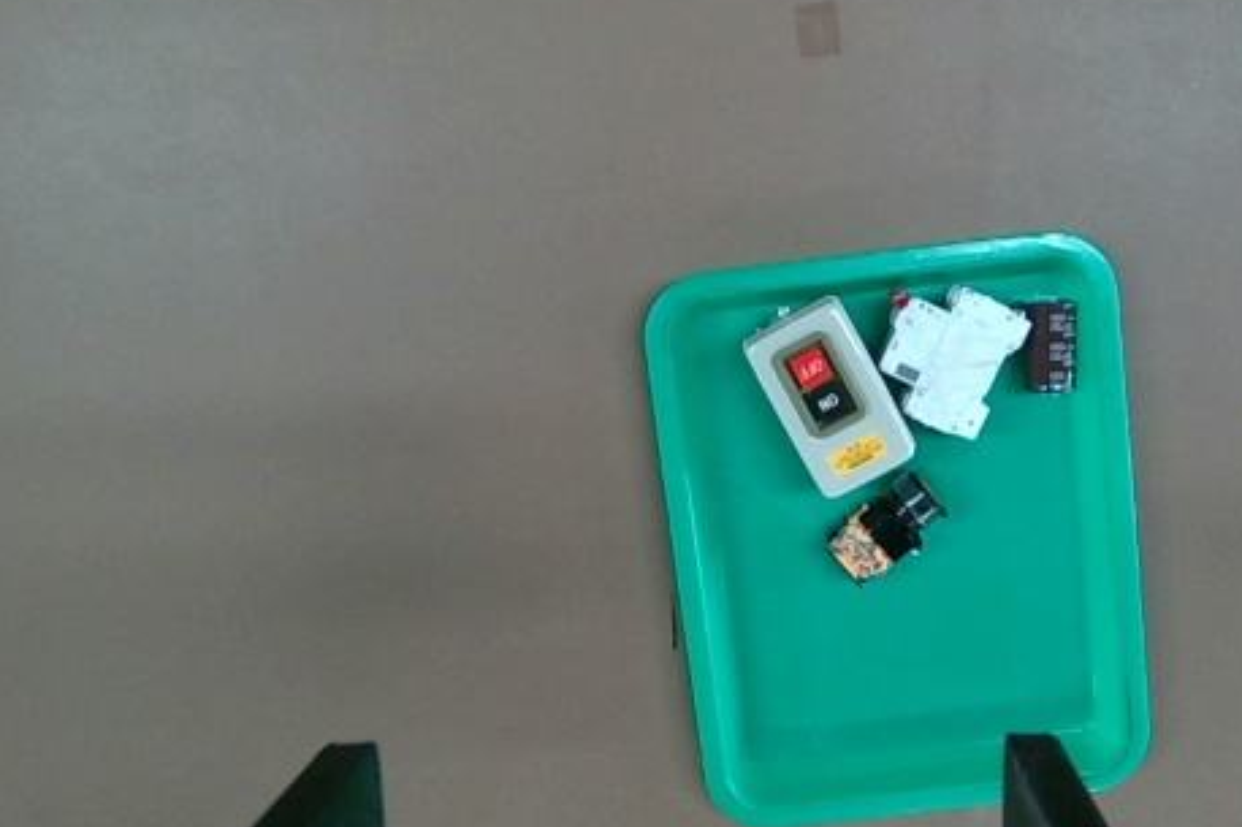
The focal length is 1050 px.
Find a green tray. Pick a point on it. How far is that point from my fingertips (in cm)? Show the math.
Where the fingertips would meet: at (699, 758), depth ≈ 16.4 cm
Green tray: at (850, 703), depth ≈ 64.0 cm
Ahead = object depth - fingertip depth = 64.0 - 16.4 = 47.6 cm
Right of the fingertips ≈ 6.2 cm
Down from the fingertips ≈ 14.6 cm
Straight-line distance = √(ahead² + right² + down²) = √(47.6² + 6.2² + 14.6²) = 50.2 cm
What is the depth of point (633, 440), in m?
0.617
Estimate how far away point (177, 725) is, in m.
0.643
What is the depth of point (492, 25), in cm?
58.3
